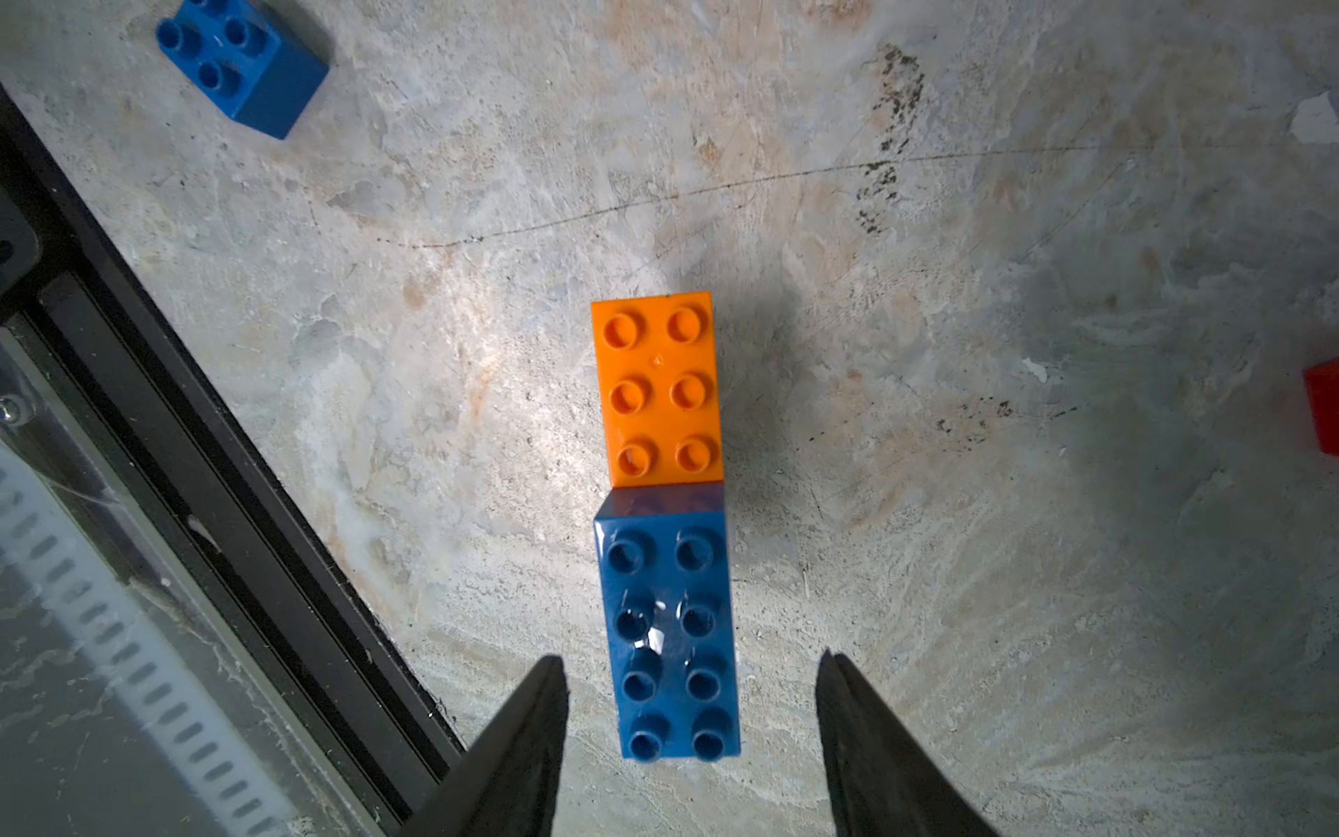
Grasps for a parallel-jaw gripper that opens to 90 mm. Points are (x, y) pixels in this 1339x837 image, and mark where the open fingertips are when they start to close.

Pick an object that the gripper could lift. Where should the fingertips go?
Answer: [[578, 510], [761, 499]]

